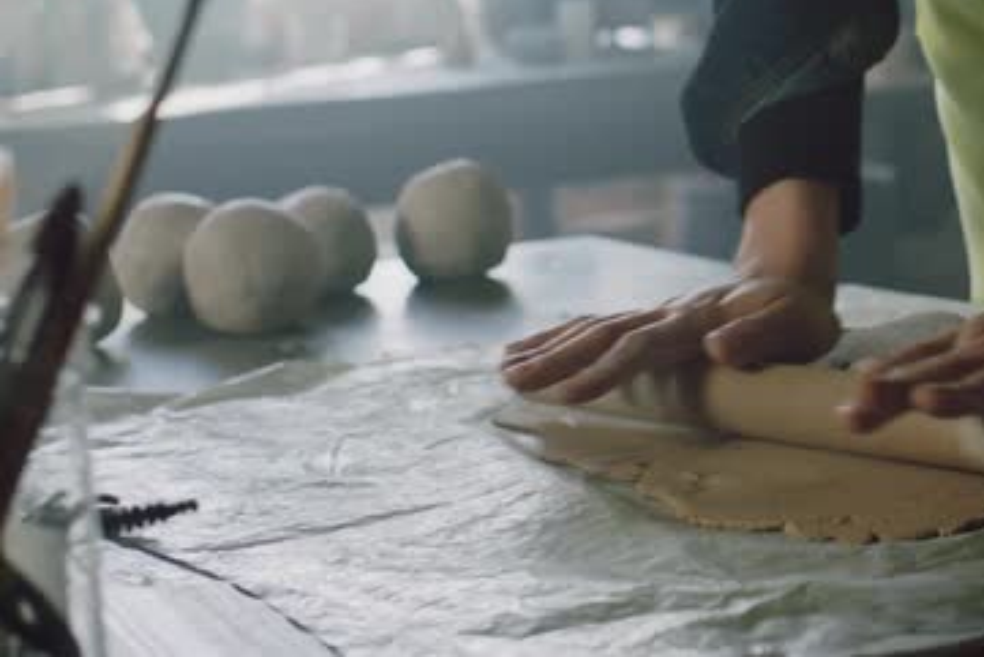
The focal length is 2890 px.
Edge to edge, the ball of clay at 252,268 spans 9 cm.
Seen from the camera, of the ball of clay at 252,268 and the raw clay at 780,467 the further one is the ball of clay.
